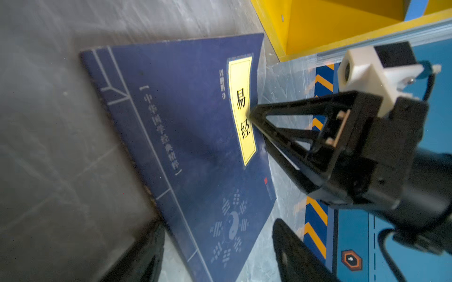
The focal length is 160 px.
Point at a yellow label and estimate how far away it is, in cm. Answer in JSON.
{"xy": [239, 66], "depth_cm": 13.2}
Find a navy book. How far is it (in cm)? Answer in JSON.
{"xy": [178, 90], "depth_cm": 9.1}
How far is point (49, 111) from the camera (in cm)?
6.0
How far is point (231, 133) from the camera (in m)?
0.136
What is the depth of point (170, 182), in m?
0.094
